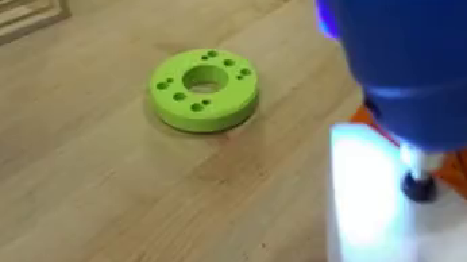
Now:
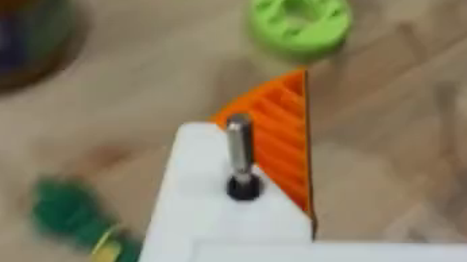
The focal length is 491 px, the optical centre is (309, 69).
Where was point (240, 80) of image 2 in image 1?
[153, 172]
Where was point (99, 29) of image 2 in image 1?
out of view
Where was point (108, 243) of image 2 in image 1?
out of view
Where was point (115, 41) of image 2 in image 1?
out of view
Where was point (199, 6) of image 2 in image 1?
[93, 102]
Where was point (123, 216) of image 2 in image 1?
out of view
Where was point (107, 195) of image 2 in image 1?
out of view
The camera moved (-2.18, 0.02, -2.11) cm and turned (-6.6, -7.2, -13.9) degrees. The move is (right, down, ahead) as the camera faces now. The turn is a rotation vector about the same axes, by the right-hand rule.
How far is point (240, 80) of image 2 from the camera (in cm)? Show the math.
Match in image 1: (153, 172)
Lens distortion: small
Corrected for the turn = (153, 172) rotated by (6.6, 7.2, 13.9) degrees = (207, 81)
Disparity in x = 207 - 240 = -33 px
Pixels from centre = 207 - 309 = -102 px
Depth = (focal length * move right - pixels from centre * move ahead) / disparity = (491 * (-2.18) - (-102) * (-2.11)) / (-33) = (-1070.38 - 215.22) / (-33) = -1285.6 / (-33) = 39.0 cm
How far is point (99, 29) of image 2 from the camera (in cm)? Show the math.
Match in image 1: out of view, so can't triangulate
Estimated depth ~ 39.9 cm
